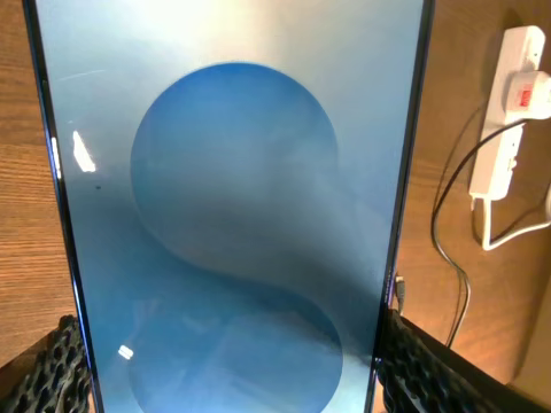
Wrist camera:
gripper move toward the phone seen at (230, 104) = Left 0 inches, then up 2 inches, then forward 0 inches
